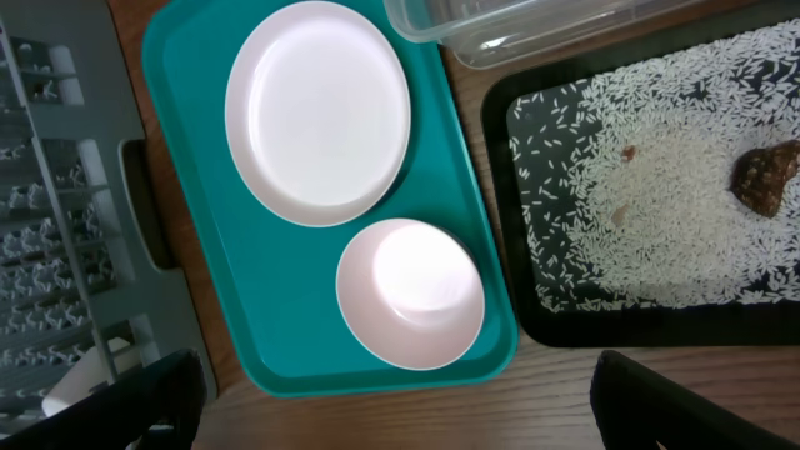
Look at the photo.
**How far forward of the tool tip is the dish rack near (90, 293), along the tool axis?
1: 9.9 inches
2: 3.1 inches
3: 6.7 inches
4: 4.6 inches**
1

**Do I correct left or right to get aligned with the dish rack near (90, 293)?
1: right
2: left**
2

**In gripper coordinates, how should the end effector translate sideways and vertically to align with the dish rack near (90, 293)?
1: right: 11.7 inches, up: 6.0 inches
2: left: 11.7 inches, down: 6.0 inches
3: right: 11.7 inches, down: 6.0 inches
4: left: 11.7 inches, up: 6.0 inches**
2

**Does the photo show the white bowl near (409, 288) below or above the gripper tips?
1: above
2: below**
1

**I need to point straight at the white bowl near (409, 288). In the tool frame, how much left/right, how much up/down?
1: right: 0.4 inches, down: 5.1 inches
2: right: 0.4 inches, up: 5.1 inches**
1

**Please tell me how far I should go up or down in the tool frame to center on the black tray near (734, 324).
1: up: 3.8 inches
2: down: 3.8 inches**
2

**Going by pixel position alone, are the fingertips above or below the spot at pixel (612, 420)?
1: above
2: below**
1

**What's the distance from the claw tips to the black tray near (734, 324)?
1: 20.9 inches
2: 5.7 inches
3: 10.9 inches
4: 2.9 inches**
3

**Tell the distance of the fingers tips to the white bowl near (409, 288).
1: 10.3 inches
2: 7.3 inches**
1

